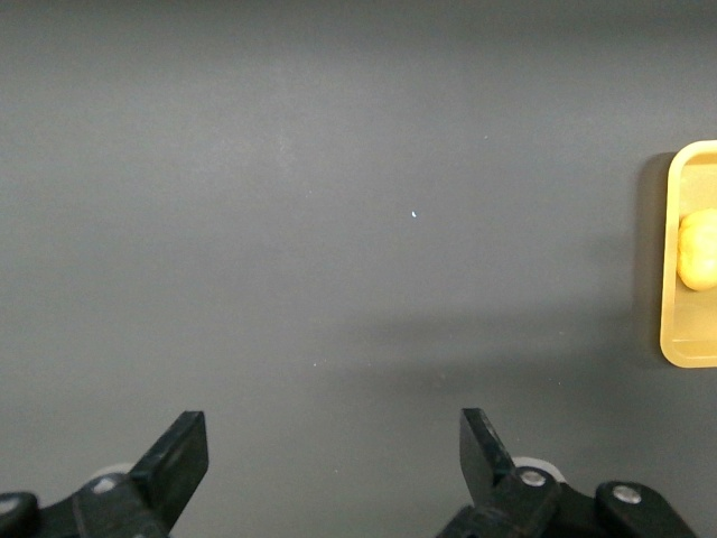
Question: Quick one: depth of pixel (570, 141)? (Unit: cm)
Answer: 50.6 cm from the camera.

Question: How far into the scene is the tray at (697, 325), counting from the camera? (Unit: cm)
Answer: That's 53.1 cm.

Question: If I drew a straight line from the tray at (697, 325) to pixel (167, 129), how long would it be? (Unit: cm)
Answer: approx 68.1 cm

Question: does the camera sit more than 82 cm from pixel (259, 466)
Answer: No

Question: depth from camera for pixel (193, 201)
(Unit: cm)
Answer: Approximately 51.2 cm.

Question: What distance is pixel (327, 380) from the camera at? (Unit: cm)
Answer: 54.2 cm.

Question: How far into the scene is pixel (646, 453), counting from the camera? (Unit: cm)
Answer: Somewhere near 55.8 cm.

